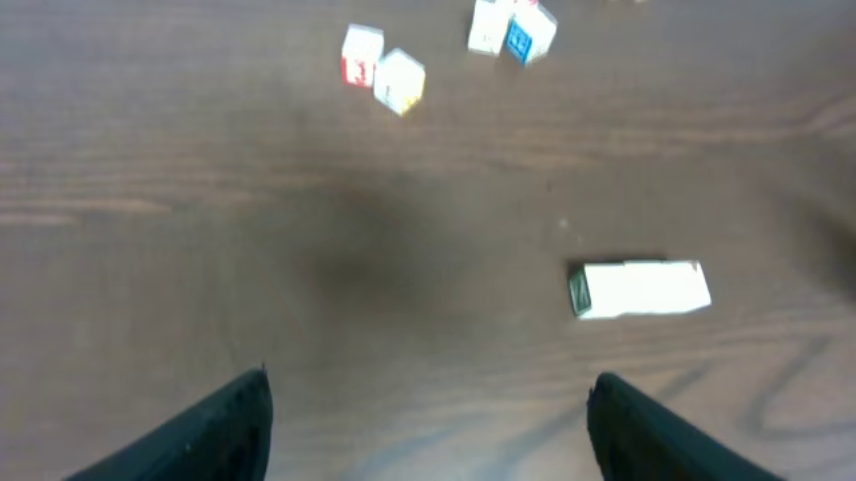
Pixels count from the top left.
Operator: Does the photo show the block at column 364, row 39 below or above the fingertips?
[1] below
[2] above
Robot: [2]
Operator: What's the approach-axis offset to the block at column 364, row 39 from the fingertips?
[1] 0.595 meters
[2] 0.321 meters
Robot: [2]
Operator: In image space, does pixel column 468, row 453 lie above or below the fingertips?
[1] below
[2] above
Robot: [1]
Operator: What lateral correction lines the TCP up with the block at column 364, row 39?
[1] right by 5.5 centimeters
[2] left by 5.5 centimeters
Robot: [2]
